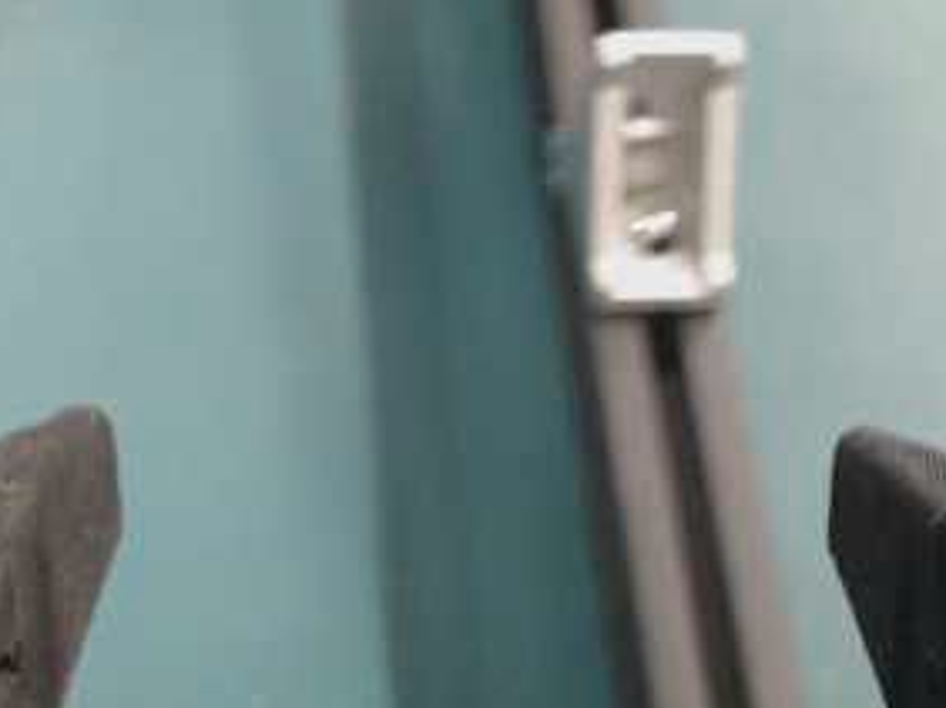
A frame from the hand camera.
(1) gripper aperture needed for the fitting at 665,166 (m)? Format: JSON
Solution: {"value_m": 0.021}
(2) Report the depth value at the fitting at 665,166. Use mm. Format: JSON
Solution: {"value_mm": 308}
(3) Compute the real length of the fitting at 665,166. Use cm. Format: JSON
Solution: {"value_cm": 3.8}
